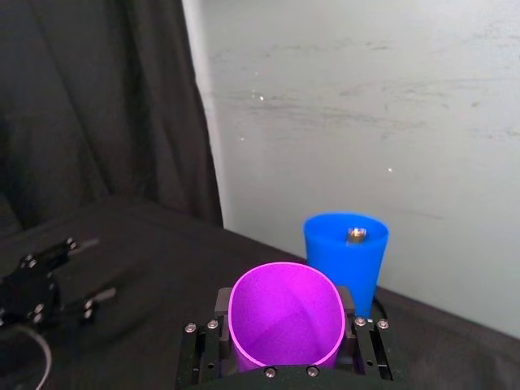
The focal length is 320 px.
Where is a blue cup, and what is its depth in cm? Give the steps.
Position in the image: (351, 264)
Endpoints: (306, 252), (379, 270)
Apparent size = sqrt((379 - 306)^2 + (270 - 252)^2) = 75 px
True size ≈ 5.2 cm
Depth = focal length * true size / apparent size = 320 * 5.2 / 75 = 22.2 cm
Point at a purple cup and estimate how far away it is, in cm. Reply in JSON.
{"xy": [286, 308], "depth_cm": 16.6}
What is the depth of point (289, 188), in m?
0.848
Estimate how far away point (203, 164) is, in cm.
91.1
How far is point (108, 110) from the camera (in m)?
0.749
